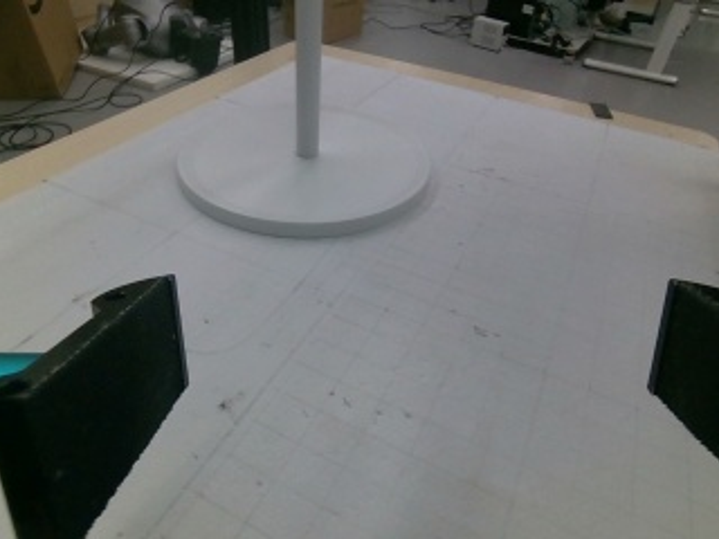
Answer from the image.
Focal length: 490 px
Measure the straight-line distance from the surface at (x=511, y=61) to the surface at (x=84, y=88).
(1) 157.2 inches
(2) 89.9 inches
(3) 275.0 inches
(2) 89.9 inches
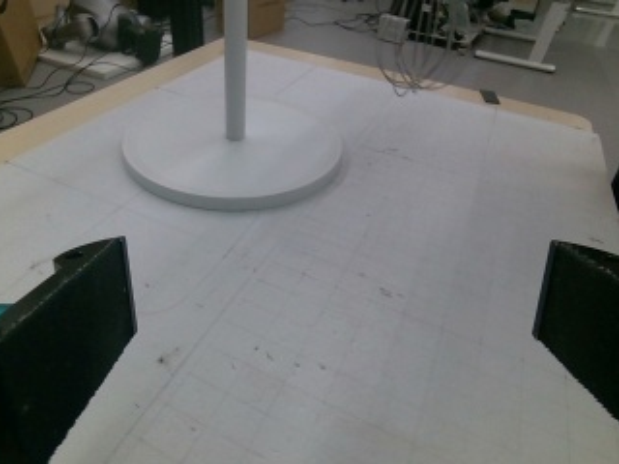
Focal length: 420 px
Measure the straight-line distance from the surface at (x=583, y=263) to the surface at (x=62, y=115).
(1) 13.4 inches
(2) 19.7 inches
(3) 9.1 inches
(2) 19.7 inches
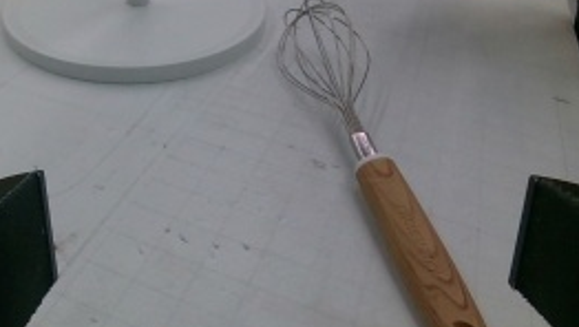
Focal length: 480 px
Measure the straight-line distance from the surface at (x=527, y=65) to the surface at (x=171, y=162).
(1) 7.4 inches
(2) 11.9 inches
(2) 11.9 inches
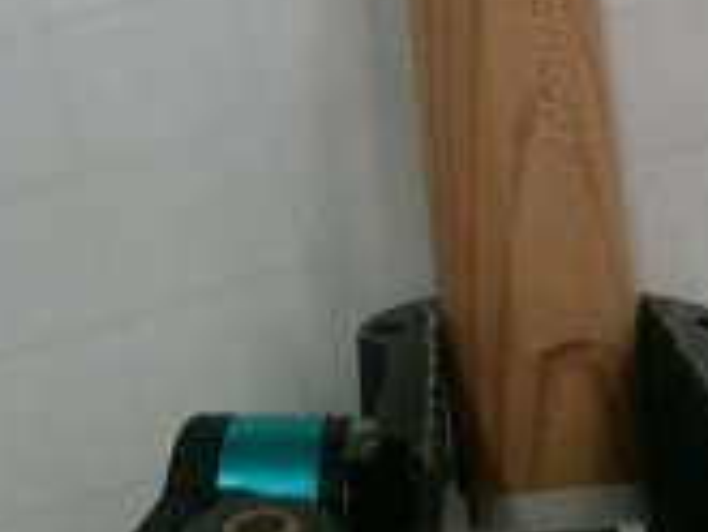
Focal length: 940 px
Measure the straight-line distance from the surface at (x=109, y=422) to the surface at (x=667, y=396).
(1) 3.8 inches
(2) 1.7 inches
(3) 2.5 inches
(3) 2.5 inches
